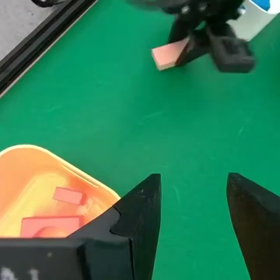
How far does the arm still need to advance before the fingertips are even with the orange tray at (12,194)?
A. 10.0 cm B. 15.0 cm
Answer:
B. 15.0 cm
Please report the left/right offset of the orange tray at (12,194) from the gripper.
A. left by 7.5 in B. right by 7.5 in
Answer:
A. left by 7.5 in
